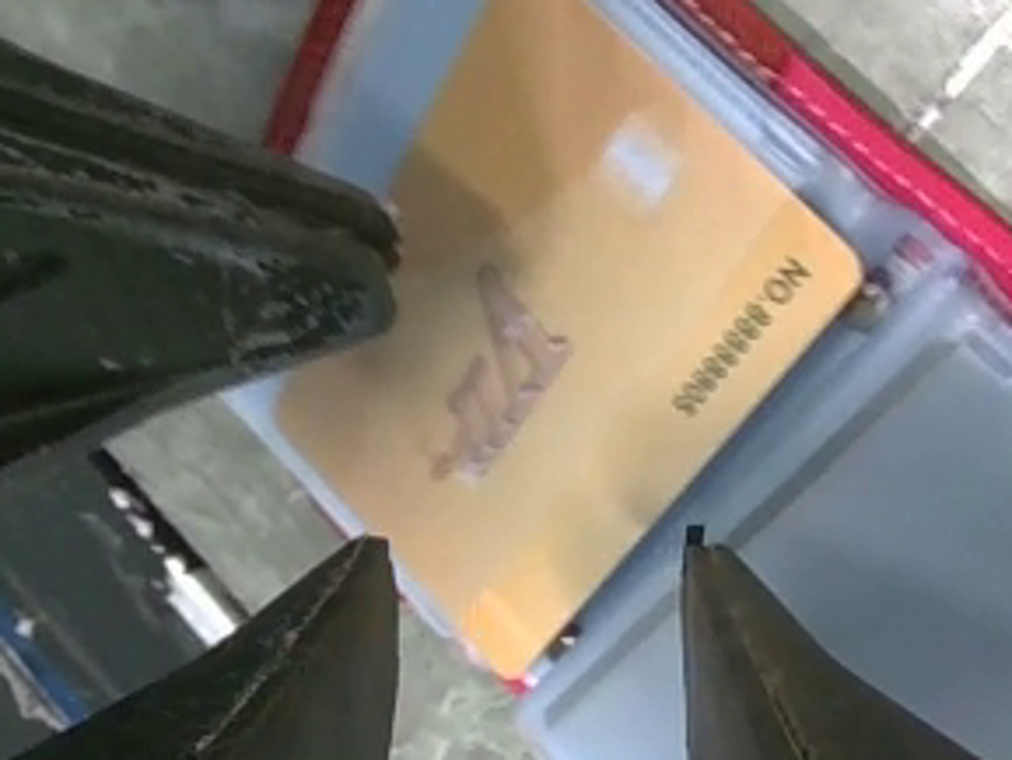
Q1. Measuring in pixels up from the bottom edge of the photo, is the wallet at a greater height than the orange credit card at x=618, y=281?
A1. No

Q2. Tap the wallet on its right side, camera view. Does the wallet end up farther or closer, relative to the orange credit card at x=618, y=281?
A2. Closer

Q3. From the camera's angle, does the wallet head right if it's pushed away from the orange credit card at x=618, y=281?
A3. Yes

